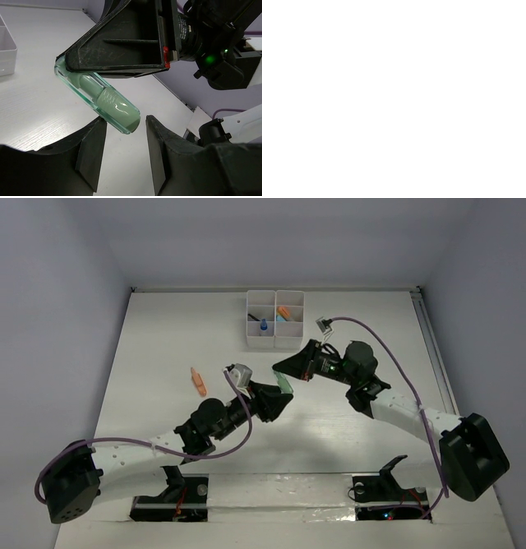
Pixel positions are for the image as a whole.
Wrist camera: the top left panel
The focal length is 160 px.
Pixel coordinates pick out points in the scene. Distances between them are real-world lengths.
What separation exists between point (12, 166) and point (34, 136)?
1.029 ft

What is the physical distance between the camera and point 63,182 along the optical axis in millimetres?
64

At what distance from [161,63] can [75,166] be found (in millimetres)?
106

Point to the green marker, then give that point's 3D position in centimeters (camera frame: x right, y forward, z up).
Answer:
(102, 100), at (-2.2, 12.0, 0.0)

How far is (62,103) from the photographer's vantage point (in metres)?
0.38

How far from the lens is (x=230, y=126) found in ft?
1.22

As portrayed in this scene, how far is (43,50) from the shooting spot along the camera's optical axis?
461 millimetres

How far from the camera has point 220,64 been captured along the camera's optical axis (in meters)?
0.21

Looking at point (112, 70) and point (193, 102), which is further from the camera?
point (193, 102)

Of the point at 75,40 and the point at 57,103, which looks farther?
the point at 75,40

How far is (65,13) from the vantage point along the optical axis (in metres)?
0.66

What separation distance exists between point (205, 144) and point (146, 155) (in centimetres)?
15.1

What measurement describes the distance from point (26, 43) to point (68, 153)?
50.1 cm

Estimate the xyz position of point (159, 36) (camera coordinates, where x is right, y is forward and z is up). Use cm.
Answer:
(2.4, 13.9, 5.6)

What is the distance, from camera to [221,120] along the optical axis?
0.39 meters

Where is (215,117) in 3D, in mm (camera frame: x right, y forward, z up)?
(362, 692, -74)

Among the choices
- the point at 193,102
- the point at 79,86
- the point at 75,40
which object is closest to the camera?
the point at 79,86

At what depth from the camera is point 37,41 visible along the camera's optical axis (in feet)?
1.54
